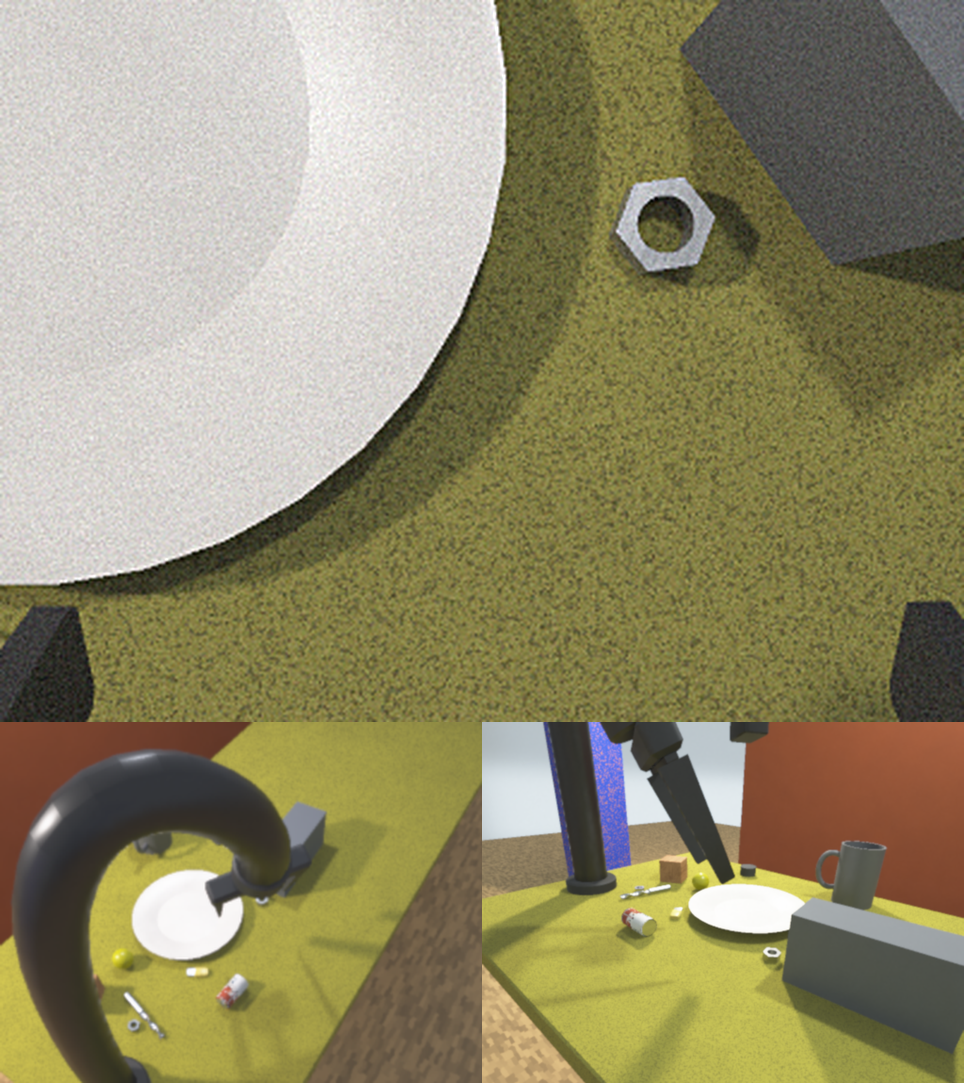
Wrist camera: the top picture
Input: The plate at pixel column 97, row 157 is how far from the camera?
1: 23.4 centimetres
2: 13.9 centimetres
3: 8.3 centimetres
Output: 1
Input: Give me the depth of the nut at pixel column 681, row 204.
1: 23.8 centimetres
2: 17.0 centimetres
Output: 1
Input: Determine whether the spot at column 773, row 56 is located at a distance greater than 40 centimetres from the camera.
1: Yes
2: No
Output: 2
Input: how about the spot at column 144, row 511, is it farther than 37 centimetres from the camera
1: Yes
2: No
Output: 2
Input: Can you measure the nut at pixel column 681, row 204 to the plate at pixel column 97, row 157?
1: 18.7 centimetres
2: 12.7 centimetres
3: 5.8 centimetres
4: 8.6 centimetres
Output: 2
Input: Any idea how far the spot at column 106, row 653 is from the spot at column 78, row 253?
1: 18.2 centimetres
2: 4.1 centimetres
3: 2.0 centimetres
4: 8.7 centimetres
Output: 4
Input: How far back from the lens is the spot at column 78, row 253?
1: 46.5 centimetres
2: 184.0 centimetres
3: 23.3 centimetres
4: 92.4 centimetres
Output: 3
